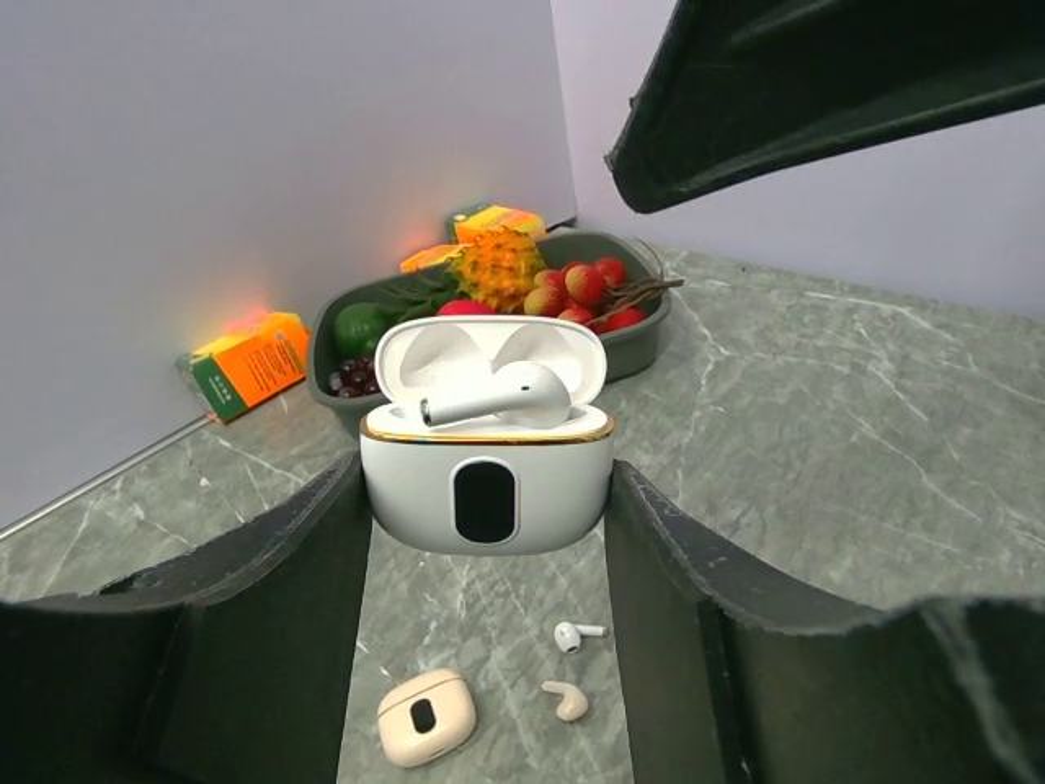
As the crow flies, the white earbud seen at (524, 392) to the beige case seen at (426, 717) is 0.282 meters.
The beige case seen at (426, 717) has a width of 0.052 meters.
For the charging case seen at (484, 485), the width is 0.051 meters.
